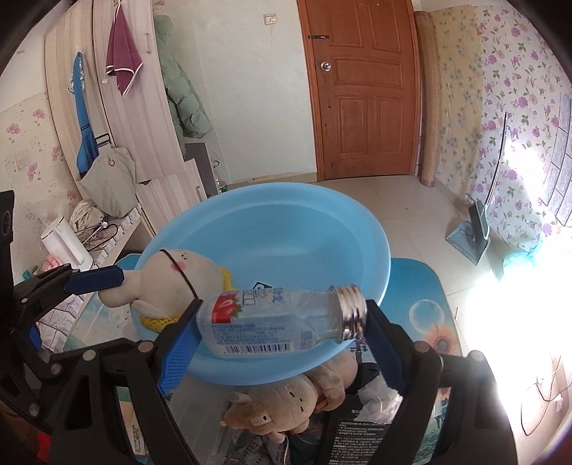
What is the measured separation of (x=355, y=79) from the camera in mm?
1130

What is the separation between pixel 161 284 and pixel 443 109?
71.53 inches

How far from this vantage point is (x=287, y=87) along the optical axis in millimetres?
1185

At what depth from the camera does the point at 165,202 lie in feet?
3.19

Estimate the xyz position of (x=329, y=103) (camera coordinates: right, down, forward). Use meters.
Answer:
(0.317, -0.940, 1.256)

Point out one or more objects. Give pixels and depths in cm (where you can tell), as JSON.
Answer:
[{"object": "brown pig plush", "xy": [286, 404], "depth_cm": 11.2}, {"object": "black packet", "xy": [361, 440]}]

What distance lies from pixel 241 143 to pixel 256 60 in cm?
61.8

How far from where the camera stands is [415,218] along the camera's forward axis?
118.6 cm

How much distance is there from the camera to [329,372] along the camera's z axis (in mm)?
137

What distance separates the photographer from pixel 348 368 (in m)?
0.15

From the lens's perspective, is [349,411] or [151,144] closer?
[349,411]

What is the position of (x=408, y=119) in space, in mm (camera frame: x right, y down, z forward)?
(962, -933, 1288)

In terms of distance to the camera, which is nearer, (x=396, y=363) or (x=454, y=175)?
(x=396, y=363)

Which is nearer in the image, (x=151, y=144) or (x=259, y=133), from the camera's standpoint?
(x=151, y=144)

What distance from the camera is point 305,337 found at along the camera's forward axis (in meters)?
0.09

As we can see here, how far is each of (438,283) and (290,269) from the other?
204 mm

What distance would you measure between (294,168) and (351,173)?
17.87 inches

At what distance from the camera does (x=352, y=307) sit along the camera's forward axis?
3.53 inches
